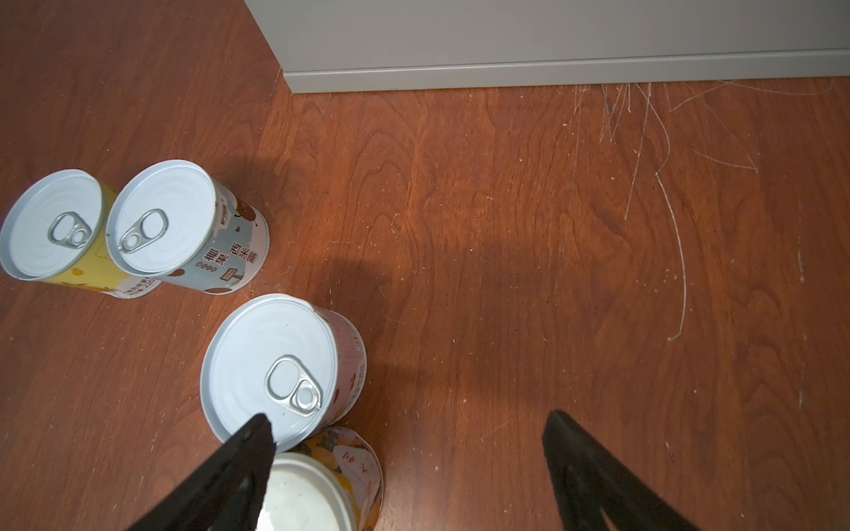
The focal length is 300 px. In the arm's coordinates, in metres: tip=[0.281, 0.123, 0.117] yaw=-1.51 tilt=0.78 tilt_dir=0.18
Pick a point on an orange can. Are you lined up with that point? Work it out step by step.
Orange can: at (354, 463)
Going straight down, the gripper lands at: (424, 392)
Gap right in the image ≈ -0.036 m
Gap up in the image ≈ -0.030 m
Image right, in the arm's axes = (cos(yaw), sin(yaw)) = (cos(-1.51), sin(-1.51)) = (0.061, -0.998)
Image up, in the arm's axes = (-sin(yaw), cos(yaw)) = (0.998, 0.061)
Move = gap right × image right + gap up × image up = -0.036 × (0.061, -0.998) + (-0.030) × (0.998, 0.061) = (-0.032, 0.034) m
Goal = tip + move = (0.281, 0.123) + (-0.032, 0.034) = (0.249, 0.157) m
Distance to move = √((-0.032)² + 0.034²) = 0.047 m
Lined up (within 0.02 m)? 0.047 ≥ 0.02, so no
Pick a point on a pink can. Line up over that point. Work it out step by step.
Pink can: at (271, 367)
Going straight down, the gripper lands at: (424, 392)
Gap right in the image ≈ -0.076 m
Gap up in the image ≈ 0.017 m
Image right, in the arm's axes = (cos(yaw), sin(yaw)) = (cos(-1.51), sin(-1.51)) = (0.061, -0.998)
Image up, in the arm's axes = (-sin(yaw), cos(yaw)) = (0.998, 0.061)
Move = gap right × image right + gap up × image up = -0.076 × (0.061, -0.998) + 0.017 × (0.998, 0.061) = (0.012, 0.077) m
Goal = tip + move = (0.281, 0.123) + (0.012, 0.077) = (0.293, 0.200) m
Distance to move = √(0.012² + 0.077²) = 0.078 m
Lined up before the move (within 0.02 m)? 0.078 ≥ 0.02, so no
